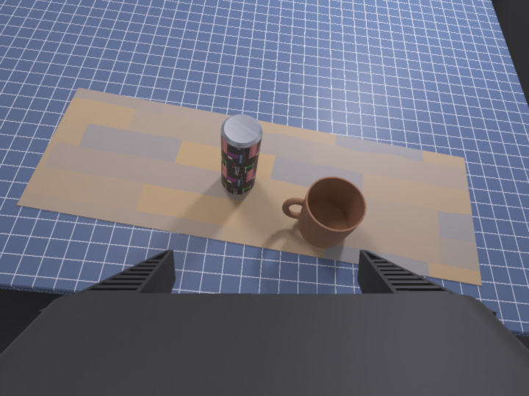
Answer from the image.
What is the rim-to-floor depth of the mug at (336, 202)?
6.9cm
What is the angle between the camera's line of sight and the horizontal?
62°
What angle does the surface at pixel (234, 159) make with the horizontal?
90°
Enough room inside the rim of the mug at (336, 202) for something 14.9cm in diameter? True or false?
false
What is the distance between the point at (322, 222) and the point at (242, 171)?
14.7cm
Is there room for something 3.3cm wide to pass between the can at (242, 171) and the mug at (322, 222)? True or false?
true
